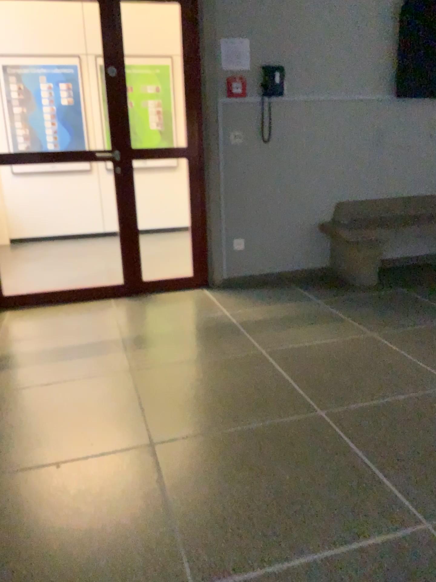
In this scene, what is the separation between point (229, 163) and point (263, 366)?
185 cm

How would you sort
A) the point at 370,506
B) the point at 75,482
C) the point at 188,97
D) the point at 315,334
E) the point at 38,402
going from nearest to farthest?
the point at 370,506 < the point at 75,482 < the point at 38,402 < the point at 315,334 < the point at 188,97

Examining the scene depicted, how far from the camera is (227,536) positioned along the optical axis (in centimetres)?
143

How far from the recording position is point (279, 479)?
166cm

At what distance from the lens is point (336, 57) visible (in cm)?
375

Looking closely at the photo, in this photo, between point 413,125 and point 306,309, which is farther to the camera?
point 413,125

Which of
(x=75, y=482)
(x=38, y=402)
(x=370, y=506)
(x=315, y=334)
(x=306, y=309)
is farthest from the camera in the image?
(x=306, y=309)

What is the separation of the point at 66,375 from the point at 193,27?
8.45 ft

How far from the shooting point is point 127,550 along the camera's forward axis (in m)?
1.38

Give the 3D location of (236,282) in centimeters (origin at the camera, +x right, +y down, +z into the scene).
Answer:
(16, -2, 397)

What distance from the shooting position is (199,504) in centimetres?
155

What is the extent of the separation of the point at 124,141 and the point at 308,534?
2.93 m

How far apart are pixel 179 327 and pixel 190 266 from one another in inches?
39.9

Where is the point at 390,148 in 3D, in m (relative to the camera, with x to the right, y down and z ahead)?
(1.45, -1.14, 4.09)

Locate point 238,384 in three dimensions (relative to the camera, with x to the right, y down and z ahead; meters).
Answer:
(0.10, 0.47, 2.32)

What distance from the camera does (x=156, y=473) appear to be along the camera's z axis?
1.71m

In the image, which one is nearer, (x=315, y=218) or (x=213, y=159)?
(x=213, y=159)

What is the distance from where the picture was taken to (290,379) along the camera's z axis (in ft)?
7.71

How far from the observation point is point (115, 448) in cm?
185

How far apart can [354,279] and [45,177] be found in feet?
7.94

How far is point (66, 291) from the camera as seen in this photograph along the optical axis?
3.63m

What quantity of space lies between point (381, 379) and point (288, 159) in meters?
2.13
